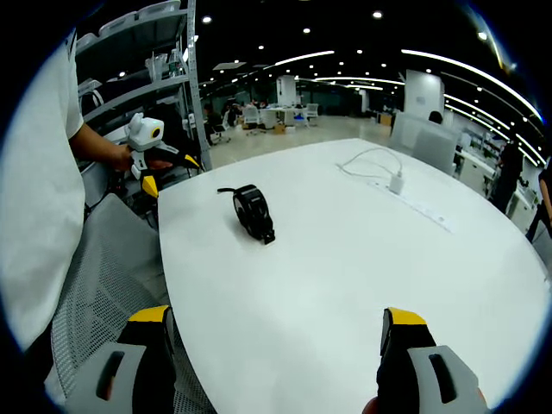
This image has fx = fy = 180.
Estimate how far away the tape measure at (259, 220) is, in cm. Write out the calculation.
Actual size ≈ 11.7 cm
Endpoints: (236, 189), (274, 239)
Size in pixels = √((274 - 236)² + (239 - 189)²) = 63 px
Depth = focal length × actual size / size in pixels = 180 × 11.7 / 63 = 33.4 cm
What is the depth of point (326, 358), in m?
0.16
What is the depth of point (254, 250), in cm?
31.1
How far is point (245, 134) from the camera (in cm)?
421.4
